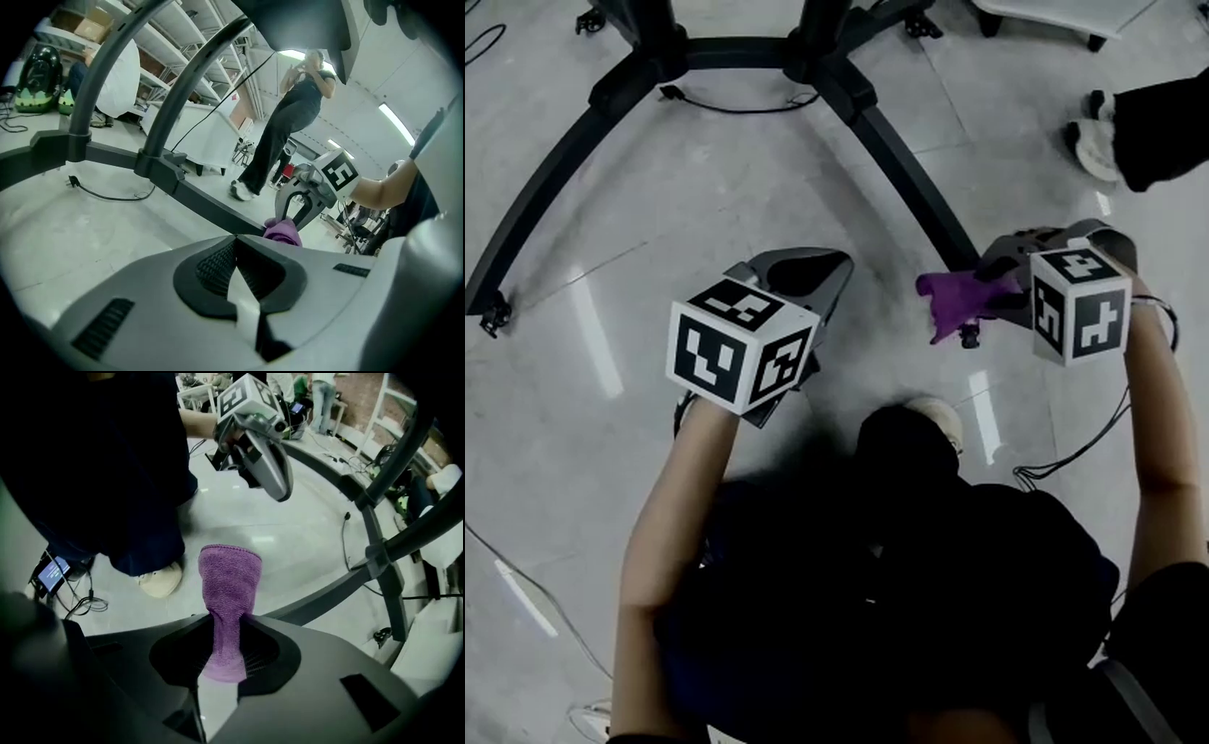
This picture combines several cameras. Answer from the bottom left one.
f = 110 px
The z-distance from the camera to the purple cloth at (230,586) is 102 mm.
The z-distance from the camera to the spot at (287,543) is 287 mm.
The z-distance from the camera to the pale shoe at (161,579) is 244 mm.
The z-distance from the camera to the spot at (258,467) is 111 mm.
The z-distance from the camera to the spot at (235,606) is 98 mm.
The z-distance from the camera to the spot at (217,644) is 84 mm.
